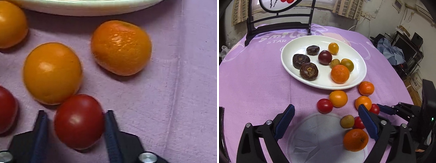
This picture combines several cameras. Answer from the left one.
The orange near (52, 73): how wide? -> 3.6 cm
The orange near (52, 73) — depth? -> 12.0 cm
